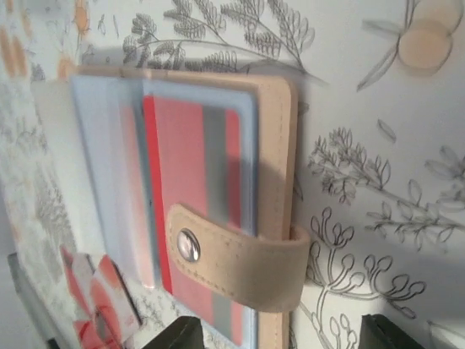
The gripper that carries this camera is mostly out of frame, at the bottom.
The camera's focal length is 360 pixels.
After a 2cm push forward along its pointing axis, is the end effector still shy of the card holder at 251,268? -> Nope
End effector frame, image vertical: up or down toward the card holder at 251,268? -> Up
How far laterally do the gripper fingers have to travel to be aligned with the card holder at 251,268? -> Left: 0.9cm
